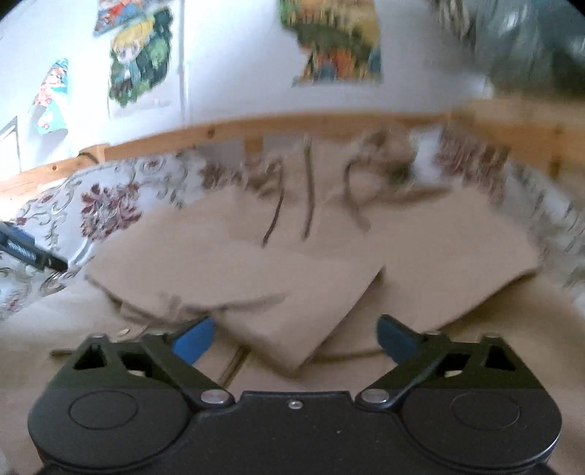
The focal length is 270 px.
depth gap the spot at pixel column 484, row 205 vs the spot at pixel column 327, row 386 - 10.1 centimetres
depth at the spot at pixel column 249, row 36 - 57.0 centimetres
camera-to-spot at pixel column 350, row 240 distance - 37.6 centimetres
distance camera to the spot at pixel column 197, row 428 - 4.4 centimetres
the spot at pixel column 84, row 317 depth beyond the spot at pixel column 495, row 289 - 6.7 centimetres
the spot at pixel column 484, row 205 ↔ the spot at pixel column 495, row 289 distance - 16.0 centimetres
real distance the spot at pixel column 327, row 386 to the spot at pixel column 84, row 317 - 27.3 centimetres
